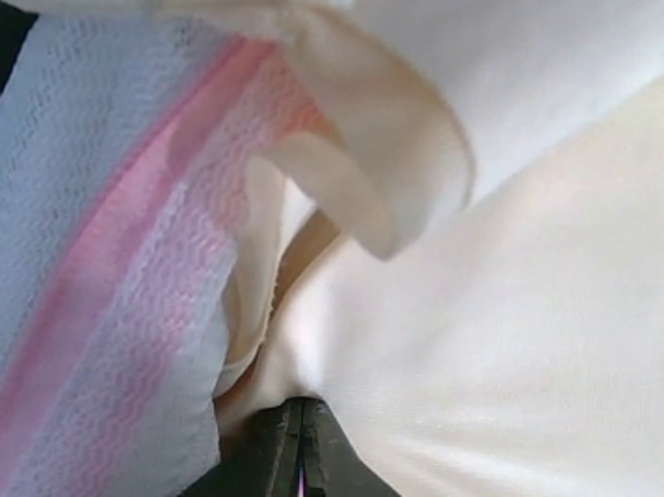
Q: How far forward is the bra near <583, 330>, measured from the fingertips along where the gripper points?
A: 10 mm.
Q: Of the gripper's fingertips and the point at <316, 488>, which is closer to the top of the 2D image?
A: The gripper's fingertips.
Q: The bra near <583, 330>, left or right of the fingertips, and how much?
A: Right 57 mm.
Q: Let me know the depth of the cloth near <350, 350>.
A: 130 mm.
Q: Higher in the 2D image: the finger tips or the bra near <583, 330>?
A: The bra near <583, 330>.
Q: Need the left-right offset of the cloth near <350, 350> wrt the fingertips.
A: Right 10 mm.
